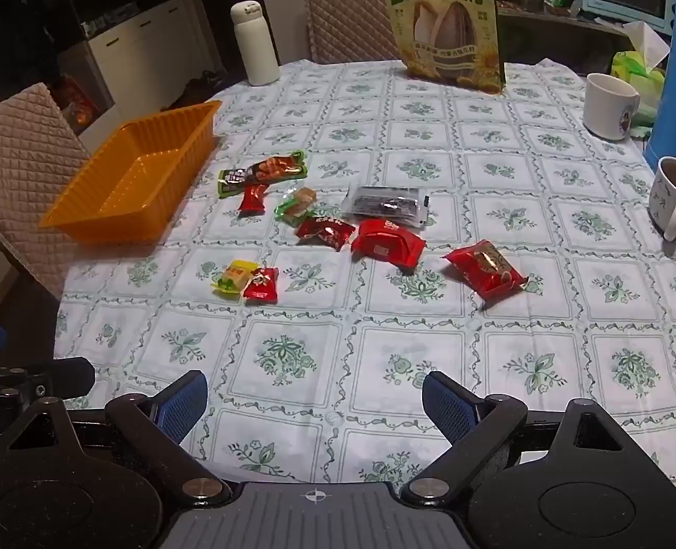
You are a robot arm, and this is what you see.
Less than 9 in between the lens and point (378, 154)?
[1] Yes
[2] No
[2]
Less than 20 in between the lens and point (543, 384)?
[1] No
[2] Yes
[2]
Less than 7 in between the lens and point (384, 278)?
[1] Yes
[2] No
[2]
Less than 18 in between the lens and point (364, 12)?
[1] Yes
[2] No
[2]
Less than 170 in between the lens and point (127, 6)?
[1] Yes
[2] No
[1]
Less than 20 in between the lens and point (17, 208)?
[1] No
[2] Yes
[1]
